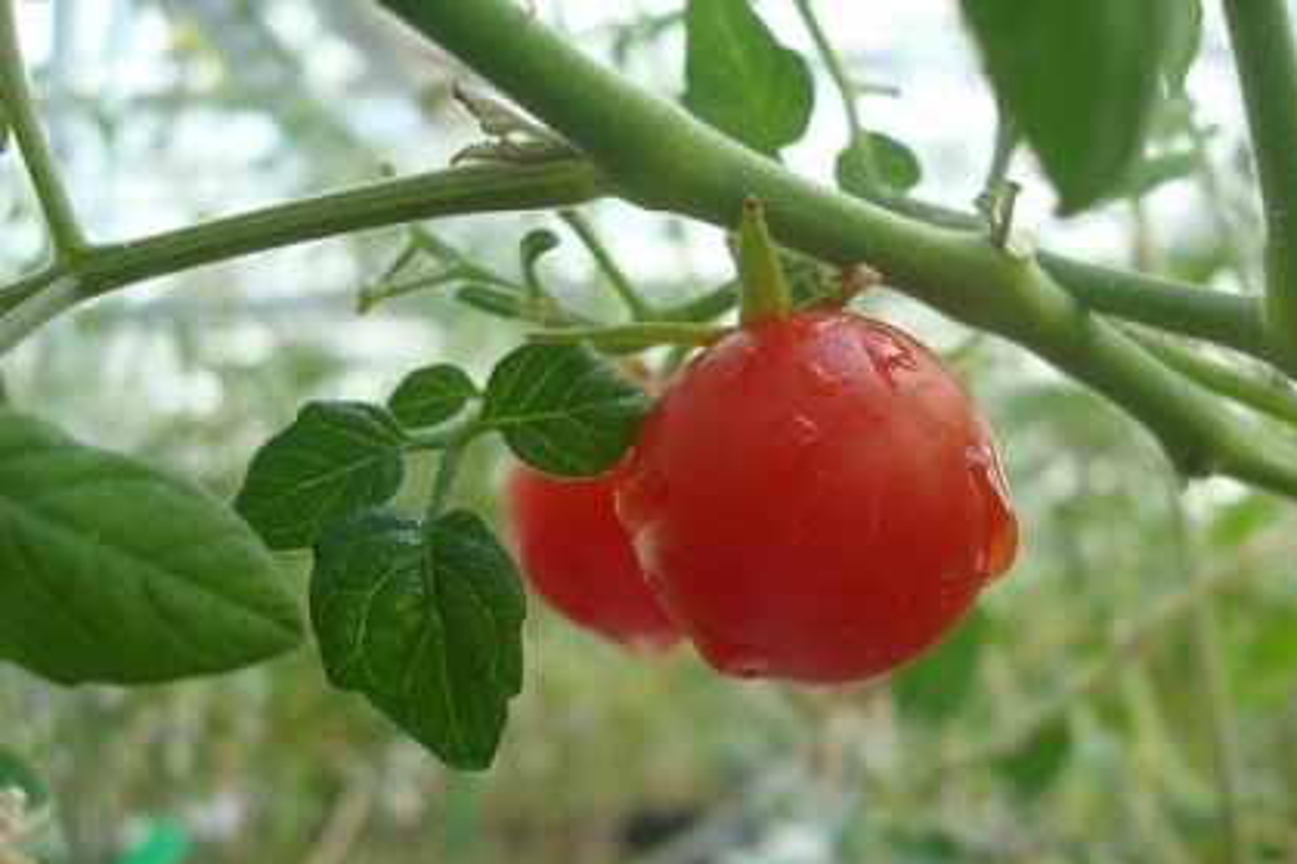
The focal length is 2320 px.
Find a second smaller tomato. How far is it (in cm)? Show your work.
Position in the image: (583, 555)
Endpoints: (515, 466), (654, 648)
Size in pixels = √((654 - 515)² + (648 - 466)²) = 229 px
Physical size ≈ 1.8 cm
Depth = focal length · physical size / size in pixels = 2320 · 1.8 / 229 = 18.2 cm
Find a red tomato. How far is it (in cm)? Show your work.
Position in the image: (818, 500)
Endpoints: (617, 503), (1007, 497)
Size in pixels = √((1007 - 617)² + (503 - 497)²) = 390 px
Physical size ≈ 2.6 cm
Depth = focal length · physical size / size in pixels = 2320 · 2.6 / 390 = 15.5 cm
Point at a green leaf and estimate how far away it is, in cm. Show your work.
Position in the image: (422, 624)
Endpoints: (357, 512), (493, 754)
Size in pixels = √((493 - 357)² + (754 - 512)²) = 278 px
Physical size ≈ 1.9 cm
Depth = focal length · physical size / size in pixels = 2320 · 1.9 / 278 = 15.9 cm
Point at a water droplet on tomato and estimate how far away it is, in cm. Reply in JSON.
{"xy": [995, 515], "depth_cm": 16.0}
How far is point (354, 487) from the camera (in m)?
0.17
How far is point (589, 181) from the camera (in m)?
0.15
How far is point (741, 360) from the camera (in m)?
0.15
